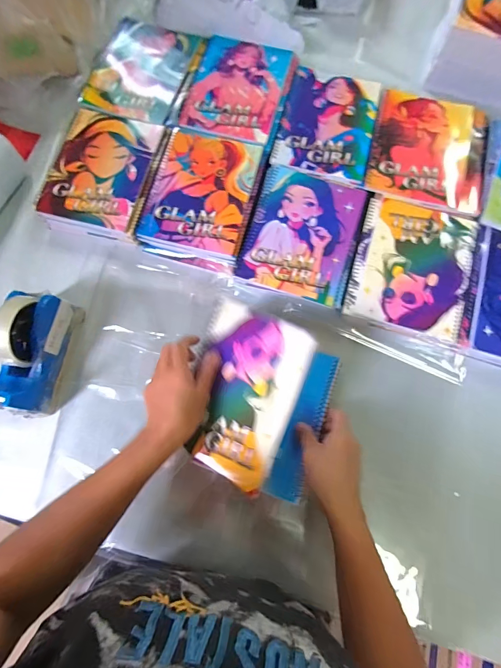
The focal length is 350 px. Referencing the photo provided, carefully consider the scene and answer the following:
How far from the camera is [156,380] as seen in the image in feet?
1.380

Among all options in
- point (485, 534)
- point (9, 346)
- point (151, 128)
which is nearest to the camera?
point (9, 346)

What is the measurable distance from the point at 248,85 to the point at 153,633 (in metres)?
0.713

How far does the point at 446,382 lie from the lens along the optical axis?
19.48 inches

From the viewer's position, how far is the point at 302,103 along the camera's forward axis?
574 mm

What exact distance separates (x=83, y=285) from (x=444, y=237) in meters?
0.549

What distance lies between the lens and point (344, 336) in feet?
1.676

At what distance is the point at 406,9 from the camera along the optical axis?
68.4 centimetres

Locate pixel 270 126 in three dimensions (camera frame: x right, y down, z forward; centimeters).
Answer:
(3.3, -33.7, 56.3)

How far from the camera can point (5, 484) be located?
0.494 m

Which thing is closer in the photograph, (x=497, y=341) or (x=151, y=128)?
(x=497, y=341)

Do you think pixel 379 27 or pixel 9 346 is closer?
pixel 9 346

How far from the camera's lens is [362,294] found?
496 millimetres

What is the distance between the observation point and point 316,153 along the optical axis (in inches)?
21.70

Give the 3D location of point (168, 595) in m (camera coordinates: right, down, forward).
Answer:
(-0.061, 0.196, 0.259)

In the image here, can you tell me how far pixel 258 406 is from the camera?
1.325 feet

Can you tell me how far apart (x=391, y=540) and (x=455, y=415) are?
19.3 cm

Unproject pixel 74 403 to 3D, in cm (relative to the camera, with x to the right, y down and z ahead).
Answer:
(-24.8, 9.8, 48.9)

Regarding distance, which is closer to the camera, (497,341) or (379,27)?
(497,341)

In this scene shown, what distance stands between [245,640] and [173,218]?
19.28 inches

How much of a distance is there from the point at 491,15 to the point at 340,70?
9.44 inches

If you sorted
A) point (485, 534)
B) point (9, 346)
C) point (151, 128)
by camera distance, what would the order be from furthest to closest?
point (151, 128), point (485, 534), point (9, 346)

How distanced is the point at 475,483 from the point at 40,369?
23.85 inches
